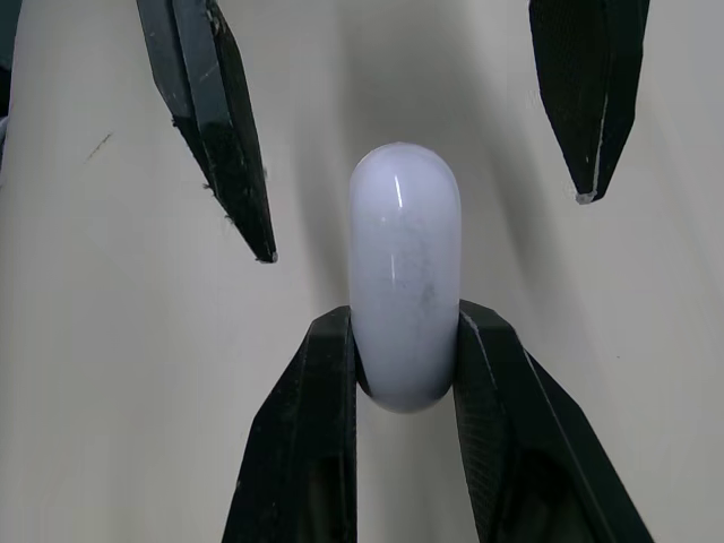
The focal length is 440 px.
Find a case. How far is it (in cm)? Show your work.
Position in the image: (403, 273)
Endpoints: (404, 143), (404, 412)
Size in the image = 412 − 143 = 269 px
Real size ≈ 4.9 cm
Depth = focal length × real size / size in the image = 440 × 4.9 / 269 = 8.0 cm
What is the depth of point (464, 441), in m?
0.078
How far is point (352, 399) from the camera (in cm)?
6.7
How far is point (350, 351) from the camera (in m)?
0.075
